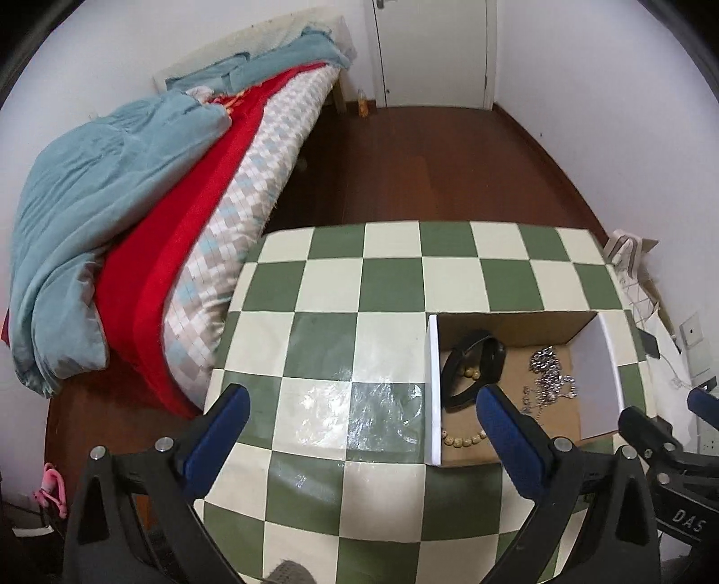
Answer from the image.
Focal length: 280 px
Operator: Guess how far the surface at column 326, row 130 is from the lens.
Robot: 157.3 centimetres
Operator: Checking: how far is the surface at column 504, row 94 from my camera right now?
Robot: 137.1 centimetres
Operator: closer one? the surface at column 483, row 316 / the surface at column 520, row 415
Robot: the surface at column 520, row 415
Operator: The surface at column 524, row 235 — depth?
Robot: 34.3 centimetres
